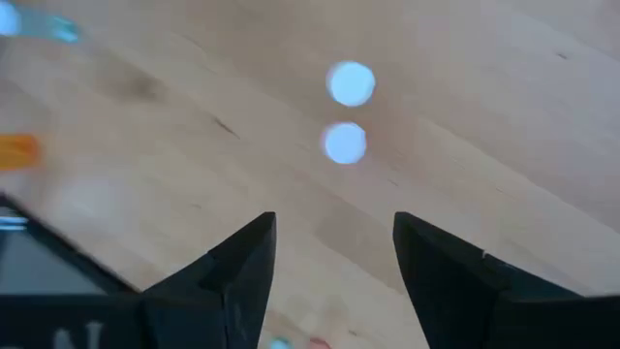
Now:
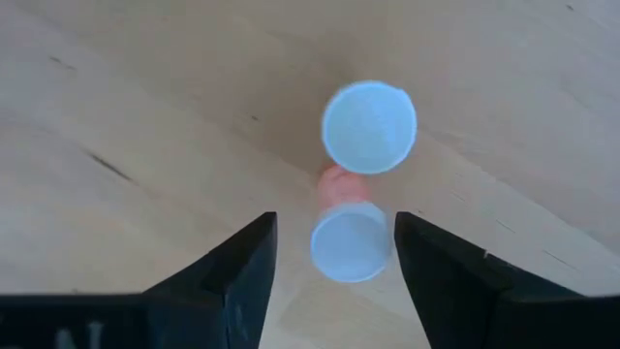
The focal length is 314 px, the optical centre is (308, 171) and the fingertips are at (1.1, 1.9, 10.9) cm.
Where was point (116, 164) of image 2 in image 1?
[229, 126]
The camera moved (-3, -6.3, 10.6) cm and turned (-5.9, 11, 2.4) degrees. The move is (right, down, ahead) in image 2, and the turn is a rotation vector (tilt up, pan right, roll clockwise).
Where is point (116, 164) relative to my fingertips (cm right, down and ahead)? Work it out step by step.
In image 1: (229, 126)
Lens distortion: small
Without the rotation = (229, 126) rotated by (5.9, -11, -2.4) degrees = (155, 93)
Shift in y = 93 - 164 = -71 px
Pixels from centre = 93 - 171 = -78 px
Depth = (focal length × move down - pixels from centre × move ahead) / shift = (314 × (-6.3) - (-78) × 10.6) / (-71) = (-1978.2 - (-826.8)) / (-71) = -1151.4 / (-71) = 16.2 cm
Right of the camera = (x - centre x) × depth / focal length = (116 - 308) × 16.2 / 314 = -9.9 cm
Down from the camera = (y - centre y) × depth / focal length = (164 - 171) × 16.2 / 314 = -0.4 cm
Offset = (right, down, depth) - fingertips = (-9.9, -0.4, 16.2) - (1.1, 1.9, 10.9) = (-11.0, -2.3, 5.3) cm
Between the fingers? no
